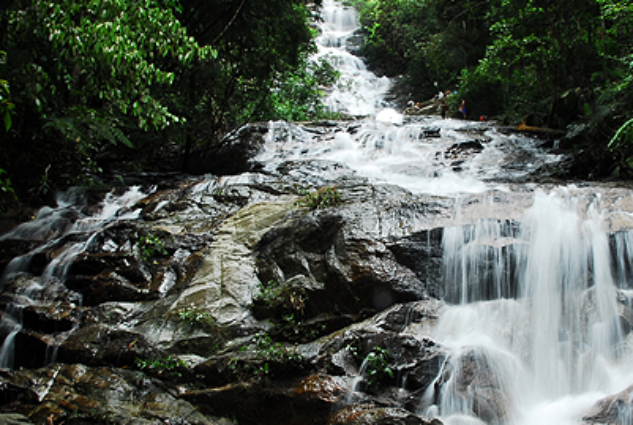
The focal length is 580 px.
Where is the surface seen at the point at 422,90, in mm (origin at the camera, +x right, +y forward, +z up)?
(5296, 28298, 6027)

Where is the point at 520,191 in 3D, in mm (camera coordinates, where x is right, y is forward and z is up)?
(3791, 10344, 384)

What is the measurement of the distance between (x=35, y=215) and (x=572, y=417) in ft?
37.0

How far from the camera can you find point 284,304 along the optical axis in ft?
28.6

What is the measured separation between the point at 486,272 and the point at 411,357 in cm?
200

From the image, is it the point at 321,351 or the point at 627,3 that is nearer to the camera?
the point at 321,351

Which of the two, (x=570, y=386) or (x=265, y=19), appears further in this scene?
(x=265, y=19)

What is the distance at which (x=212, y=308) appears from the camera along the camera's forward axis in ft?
29.2

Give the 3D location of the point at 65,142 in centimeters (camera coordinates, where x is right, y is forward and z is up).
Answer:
(-531, 1339, 149)

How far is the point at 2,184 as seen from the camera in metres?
4.57

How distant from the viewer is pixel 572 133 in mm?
13917

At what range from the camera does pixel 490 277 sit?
330 inches

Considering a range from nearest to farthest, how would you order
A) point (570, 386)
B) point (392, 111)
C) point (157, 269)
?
1. point (570, 386)
2. point (157, 269)
3. point (392, 111)

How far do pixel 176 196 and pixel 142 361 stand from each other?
575 centimetres

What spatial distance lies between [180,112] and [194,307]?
820 centimetres

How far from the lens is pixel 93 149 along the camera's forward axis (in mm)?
13551

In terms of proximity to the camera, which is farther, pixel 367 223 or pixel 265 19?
pixel 265 19

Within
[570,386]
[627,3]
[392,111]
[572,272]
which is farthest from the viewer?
[392,111]

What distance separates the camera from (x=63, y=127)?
10.9m

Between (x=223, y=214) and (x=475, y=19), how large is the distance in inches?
587

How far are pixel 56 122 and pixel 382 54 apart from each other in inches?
976

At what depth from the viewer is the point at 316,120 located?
20268mm

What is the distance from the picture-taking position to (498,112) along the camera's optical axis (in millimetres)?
22671
